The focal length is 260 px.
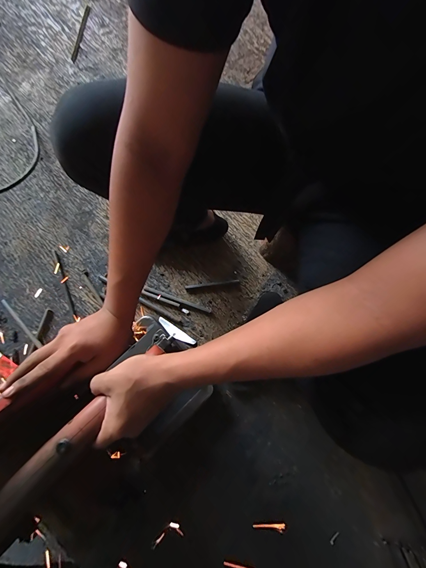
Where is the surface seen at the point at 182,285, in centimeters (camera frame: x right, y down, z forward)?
(-8.5, 0.4, 72.9)

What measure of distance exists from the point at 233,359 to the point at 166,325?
15.34 inches

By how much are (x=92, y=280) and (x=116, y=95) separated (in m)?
0.49

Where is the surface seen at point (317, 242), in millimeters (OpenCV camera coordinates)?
(165, -65, 413)

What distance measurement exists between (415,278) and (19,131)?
3.443 feet

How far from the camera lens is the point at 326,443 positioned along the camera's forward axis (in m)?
0.65

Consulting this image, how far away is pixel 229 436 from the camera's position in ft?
2.17

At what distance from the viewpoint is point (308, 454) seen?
653 millimetres

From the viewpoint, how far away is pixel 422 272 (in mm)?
185

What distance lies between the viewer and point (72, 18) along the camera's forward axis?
2.870 feet

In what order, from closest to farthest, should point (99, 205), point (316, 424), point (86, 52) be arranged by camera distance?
point (316, 424) < point (99, 205) < point (86, 52)

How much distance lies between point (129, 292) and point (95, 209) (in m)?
0.51

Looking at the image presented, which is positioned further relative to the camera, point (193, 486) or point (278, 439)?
point (278, 439)

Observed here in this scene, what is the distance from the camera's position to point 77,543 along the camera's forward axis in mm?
355

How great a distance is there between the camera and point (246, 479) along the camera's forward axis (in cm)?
64.3

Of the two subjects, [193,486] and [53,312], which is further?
[53,312]

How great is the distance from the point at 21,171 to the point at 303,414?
1.05 m

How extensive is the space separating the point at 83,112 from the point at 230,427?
0.70m

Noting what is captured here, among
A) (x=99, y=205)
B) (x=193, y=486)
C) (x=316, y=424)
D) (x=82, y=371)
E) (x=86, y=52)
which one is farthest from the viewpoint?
(x=86, y=52)

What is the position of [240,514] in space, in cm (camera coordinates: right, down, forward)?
(6.5, 54.1, 61.2)

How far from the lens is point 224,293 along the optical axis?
2.401 feet

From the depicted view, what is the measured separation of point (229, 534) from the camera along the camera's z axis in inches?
23.16

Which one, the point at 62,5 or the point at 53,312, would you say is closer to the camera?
the point at 53,312
